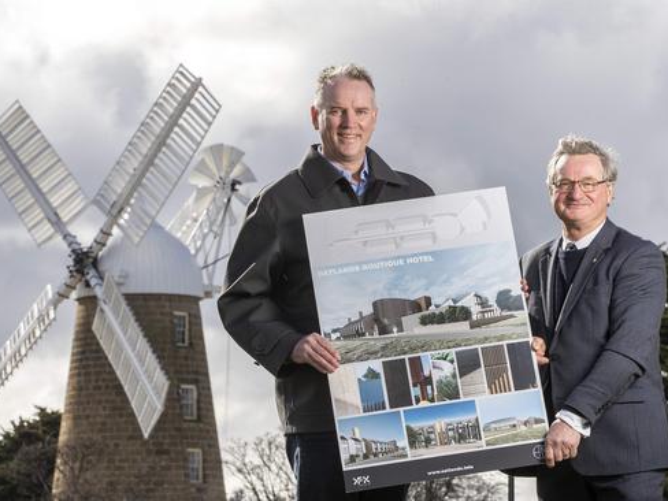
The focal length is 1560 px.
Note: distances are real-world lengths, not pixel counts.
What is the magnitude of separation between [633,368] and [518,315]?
16.6 inches

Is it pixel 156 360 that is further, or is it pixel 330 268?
pixel 156 360

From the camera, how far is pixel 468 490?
29.3 meters

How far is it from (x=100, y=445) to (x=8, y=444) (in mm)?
13756

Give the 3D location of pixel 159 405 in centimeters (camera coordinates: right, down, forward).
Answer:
(-359, 320, 3210)

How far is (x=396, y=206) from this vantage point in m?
4.78

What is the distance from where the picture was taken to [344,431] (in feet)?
15.3

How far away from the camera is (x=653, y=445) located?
4948mm

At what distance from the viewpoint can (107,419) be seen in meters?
34.8

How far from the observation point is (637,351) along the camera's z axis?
4.89 meters

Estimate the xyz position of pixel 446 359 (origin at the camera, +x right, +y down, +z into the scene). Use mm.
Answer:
(341, 329, 4729)

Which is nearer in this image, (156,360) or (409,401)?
(409,401)

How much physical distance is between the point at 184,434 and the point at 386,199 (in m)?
30.7

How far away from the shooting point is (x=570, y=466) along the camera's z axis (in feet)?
16.6

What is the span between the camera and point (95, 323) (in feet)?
113

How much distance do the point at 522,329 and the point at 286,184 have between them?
890 mm

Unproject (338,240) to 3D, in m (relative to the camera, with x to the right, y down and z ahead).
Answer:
(0.01, -0.03, 4.77)

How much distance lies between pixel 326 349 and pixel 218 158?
34226mm

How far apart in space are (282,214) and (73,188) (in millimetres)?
32425

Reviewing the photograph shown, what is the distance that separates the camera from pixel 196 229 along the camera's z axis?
129ft

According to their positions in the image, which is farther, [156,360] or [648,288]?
[156,360]
